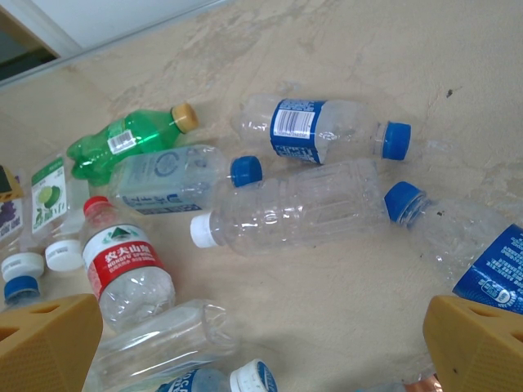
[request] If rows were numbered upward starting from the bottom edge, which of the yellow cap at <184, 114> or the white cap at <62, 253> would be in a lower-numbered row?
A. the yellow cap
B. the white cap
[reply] B.
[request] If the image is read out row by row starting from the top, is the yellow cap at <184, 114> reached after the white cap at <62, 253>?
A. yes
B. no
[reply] B.
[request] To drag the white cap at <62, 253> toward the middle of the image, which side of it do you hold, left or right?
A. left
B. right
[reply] B.
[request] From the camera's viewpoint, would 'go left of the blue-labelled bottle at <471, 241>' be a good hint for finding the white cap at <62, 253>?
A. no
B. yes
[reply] B.
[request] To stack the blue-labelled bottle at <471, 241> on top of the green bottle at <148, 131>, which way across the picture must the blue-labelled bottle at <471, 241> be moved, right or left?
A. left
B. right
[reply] A.
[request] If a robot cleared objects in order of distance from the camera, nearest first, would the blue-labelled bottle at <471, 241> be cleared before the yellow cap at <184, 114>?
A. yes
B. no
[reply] A.
